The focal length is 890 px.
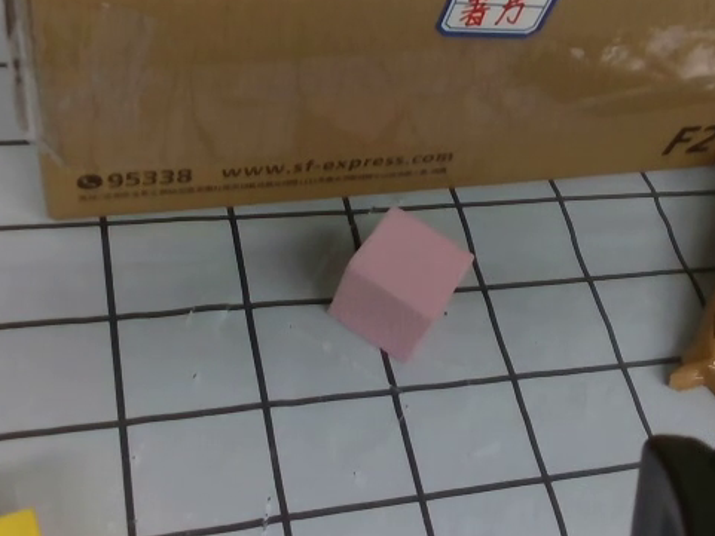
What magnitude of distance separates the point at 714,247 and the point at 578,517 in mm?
154

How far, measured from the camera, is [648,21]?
1.030 ft

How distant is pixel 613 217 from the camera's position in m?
0.405

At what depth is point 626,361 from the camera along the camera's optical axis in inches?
14.33

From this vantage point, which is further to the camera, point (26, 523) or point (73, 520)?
point (73, 520)

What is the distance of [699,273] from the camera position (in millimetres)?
398

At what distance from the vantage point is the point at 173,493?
0.295 m

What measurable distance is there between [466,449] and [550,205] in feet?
0.420

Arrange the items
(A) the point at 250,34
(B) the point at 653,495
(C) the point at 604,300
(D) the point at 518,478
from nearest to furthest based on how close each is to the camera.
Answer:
(B) the point at 653,495, (A) the point at 250,34, (D) the point at 518,478, (C) the point at 604,300

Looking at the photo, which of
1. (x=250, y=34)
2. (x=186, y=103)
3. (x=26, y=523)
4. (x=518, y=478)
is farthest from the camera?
(x=518, y=478)

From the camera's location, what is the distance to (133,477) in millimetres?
295

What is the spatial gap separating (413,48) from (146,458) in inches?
6.37

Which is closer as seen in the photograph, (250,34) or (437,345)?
(250,34)

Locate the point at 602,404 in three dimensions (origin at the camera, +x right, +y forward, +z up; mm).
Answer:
(95, 351, -53)

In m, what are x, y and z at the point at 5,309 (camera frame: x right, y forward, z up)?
(-0.123, 0.317, -0.015)

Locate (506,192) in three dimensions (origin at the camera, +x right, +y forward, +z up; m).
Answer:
(0.066, 0.399, 0.034)

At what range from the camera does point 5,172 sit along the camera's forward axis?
347mm

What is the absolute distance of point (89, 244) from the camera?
33.8 cm

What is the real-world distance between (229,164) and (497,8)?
0.360 ft

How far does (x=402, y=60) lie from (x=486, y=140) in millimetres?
74

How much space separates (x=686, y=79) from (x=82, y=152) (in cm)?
22.9

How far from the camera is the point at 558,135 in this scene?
0.370 m
